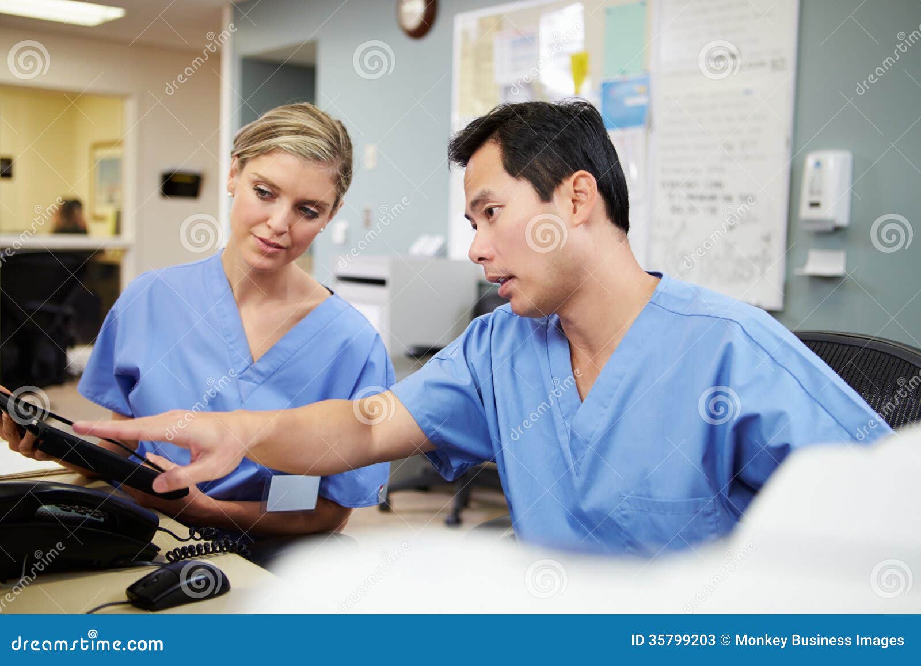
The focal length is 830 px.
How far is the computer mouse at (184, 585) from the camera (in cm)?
94.4
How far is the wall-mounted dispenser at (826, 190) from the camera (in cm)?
268.6
